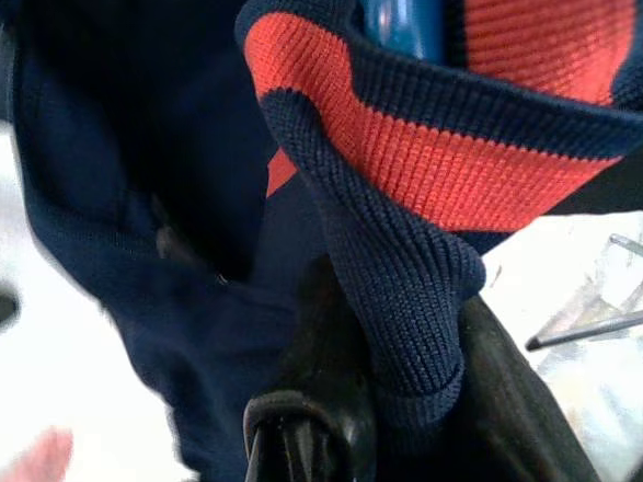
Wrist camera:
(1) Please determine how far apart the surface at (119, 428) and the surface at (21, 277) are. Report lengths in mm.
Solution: I'd say 283 mm.
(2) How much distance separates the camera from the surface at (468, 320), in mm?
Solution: Its depth is about 69 mm.
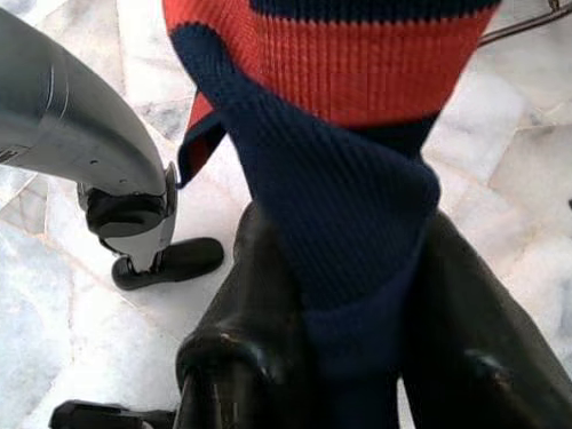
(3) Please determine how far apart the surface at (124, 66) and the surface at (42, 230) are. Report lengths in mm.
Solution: I'd say 399 mm.
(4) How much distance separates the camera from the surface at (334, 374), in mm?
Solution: Its depth is about 65 mm.
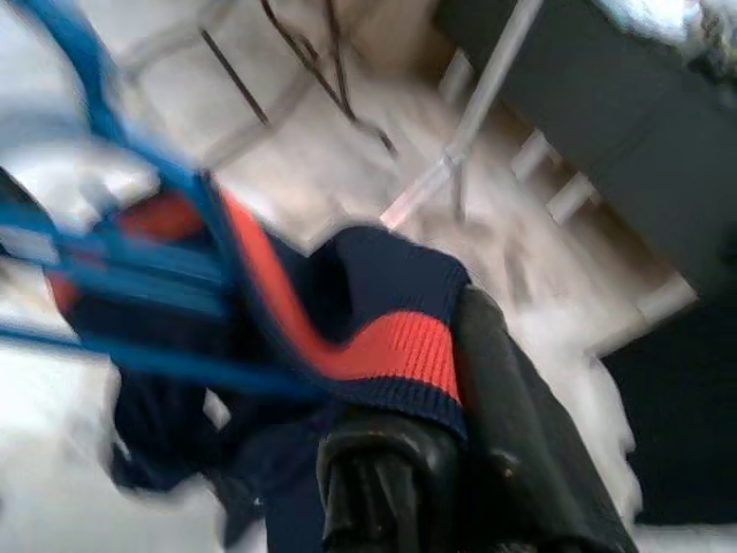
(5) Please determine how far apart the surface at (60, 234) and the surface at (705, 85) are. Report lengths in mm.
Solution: I'd say 1272 mm.
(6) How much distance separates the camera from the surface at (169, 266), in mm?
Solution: Its depth is about 149 mm.
